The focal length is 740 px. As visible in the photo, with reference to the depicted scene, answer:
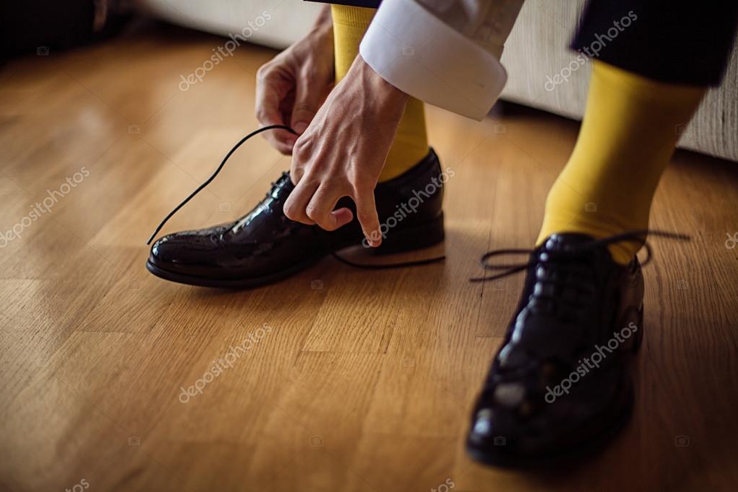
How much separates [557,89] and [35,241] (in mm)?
792

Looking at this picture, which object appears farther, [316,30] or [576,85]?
[576,85]

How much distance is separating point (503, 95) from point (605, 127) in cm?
66

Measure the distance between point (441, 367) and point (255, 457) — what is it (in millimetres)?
199

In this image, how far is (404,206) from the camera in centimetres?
88

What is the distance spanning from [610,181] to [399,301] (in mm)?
275

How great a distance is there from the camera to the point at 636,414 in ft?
2.08

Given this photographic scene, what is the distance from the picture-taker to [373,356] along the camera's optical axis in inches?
28.8

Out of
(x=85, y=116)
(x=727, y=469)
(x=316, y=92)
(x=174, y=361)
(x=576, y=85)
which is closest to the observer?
(x=727, y=469)

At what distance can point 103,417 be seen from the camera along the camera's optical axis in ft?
2.18

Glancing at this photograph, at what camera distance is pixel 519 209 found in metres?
1.02

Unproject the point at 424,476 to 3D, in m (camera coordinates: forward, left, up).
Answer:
(0.57, -0.04, -0.18)

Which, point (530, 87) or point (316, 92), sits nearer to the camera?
point (316, 92)

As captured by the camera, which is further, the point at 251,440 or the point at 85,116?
the point at 85,116

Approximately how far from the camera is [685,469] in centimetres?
57

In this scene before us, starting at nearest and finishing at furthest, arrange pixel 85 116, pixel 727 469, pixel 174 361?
pixel 727 469, pixel 174 361, pixel 85 116

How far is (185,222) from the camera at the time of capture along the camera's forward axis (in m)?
1.03

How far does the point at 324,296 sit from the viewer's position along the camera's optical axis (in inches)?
33.2

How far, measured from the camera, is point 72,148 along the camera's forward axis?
1.30 m

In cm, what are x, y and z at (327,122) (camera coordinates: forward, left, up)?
(69, 4, 11)

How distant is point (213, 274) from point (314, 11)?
2.66 feet

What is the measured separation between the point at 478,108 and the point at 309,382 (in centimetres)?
30

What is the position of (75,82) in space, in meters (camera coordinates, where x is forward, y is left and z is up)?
(1.63, 0.65, 0.36)
